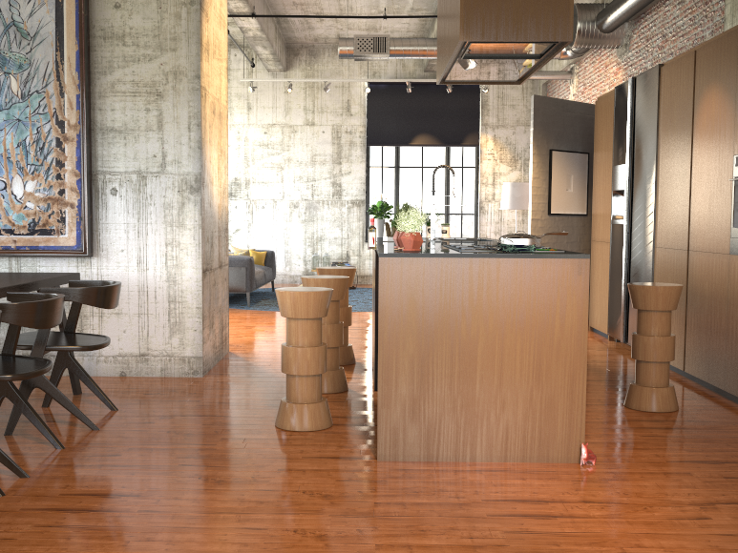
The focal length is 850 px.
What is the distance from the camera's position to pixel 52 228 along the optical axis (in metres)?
7.56

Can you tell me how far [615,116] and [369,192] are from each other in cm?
924

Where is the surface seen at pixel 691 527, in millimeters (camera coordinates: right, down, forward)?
(1536, 1199, 4061)

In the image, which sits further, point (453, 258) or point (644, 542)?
point (453, 258)

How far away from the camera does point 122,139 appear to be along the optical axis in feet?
24.8

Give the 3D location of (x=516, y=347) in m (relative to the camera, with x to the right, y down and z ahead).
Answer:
(0.88, 0.42, 5.06)

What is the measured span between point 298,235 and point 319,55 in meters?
3.95

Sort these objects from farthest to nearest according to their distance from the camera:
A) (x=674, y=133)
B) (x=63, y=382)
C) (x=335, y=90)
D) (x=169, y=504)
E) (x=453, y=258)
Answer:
(x=335, y=90)
(x=674, y=133)
(x=63, y=382)
(x=453, y=258)
(x=169, y=504)

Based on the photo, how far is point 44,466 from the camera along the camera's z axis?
16.1 ft

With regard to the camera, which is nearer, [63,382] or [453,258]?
[453,258]

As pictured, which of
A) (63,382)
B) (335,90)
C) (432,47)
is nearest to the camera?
(63,382)

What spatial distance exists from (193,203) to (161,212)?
30cm

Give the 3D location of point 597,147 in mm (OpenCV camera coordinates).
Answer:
(2910, -1651, 10889)

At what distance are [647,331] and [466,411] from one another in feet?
7.09

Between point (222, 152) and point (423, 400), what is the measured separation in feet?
15.0

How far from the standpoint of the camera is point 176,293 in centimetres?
767

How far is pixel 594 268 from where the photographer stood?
10975mm

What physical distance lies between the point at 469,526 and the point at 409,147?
15.3 metres

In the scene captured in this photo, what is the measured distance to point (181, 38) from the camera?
7.51 meters

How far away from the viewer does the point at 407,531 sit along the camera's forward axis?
3.96 meters

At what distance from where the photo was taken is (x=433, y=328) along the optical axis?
16.6 ft

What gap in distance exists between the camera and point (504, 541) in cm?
386

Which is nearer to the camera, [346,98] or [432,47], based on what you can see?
[432,47]
